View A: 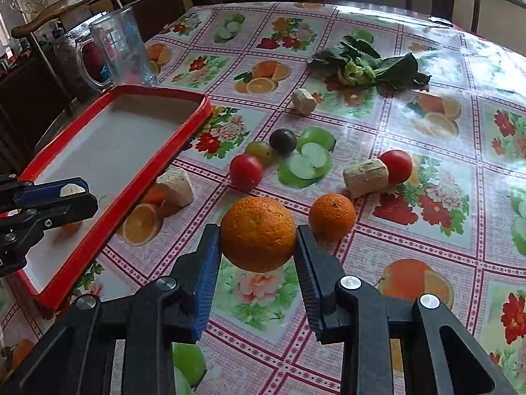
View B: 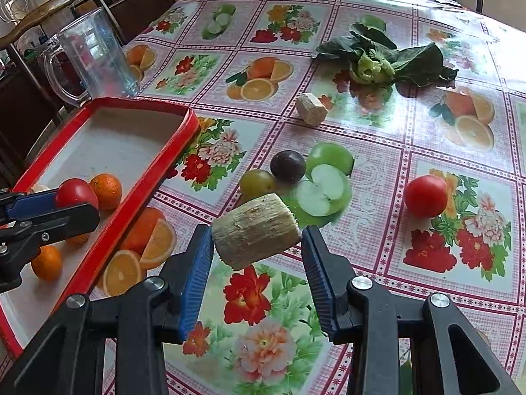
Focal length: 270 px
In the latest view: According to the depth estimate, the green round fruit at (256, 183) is 7.8 inches from the camera.
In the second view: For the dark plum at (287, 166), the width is 1.1 inches.
